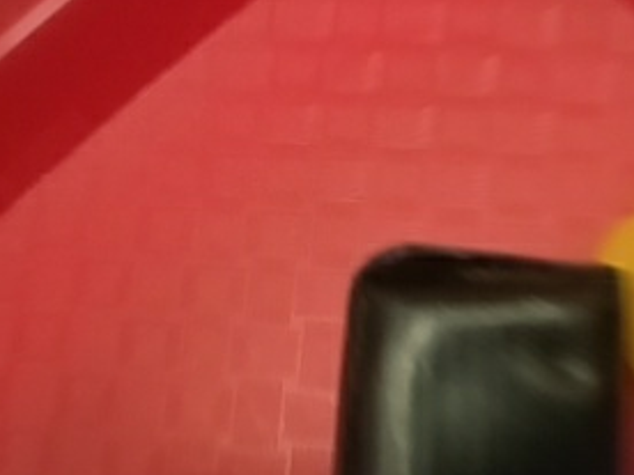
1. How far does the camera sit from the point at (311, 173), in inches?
About 4.1 in.
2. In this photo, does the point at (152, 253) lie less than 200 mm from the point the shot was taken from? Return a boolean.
True
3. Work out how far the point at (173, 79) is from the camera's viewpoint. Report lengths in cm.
The point at (173, 79) sits about 11.0 cm away.
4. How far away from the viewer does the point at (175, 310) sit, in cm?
10.2 cm or so.
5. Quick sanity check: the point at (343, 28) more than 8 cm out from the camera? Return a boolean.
True
